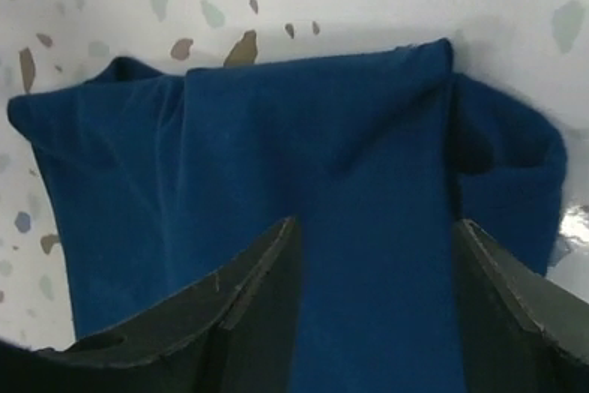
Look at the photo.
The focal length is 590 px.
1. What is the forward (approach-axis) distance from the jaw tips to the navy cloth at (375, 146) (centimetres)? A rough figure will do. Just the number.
5
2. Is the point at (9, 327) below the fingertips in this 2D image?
yes
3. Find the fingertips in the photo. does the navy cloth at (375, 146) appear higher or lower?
higher
